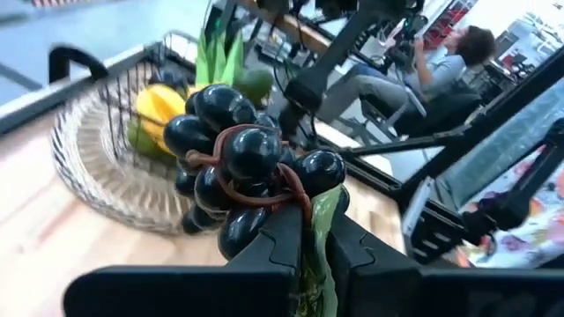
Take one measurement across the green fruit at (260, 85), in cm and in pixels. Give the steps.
Physical size ≈ 6.4 cm
Edge pixels: (244, 71), (269, 93)
Size in pixels = √((269 - 244)² + (93 - 71)²) = 33 px
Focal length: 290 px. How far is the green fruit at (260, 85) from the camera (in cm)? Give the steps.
Depth = focal length × physical size / size in pixels = 290 × 6.4 / 33 = 56.2 cm
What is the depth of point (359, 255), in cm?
6.3
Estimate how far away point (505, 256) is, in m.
2.114
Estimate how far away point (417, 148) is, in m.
0.659
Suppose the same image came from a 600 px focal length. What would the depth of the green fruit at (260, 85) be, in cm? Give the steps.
Depth = focal length × physical size / size in pixels = 600 × 6.4 / 33 = 116.4 cm
